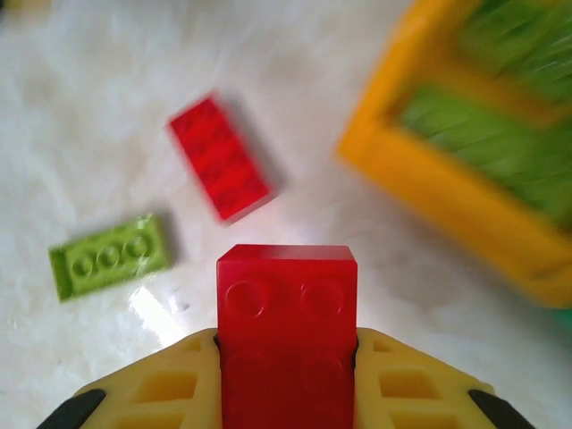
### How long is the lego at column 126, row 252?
It's about 6.5 cm long.

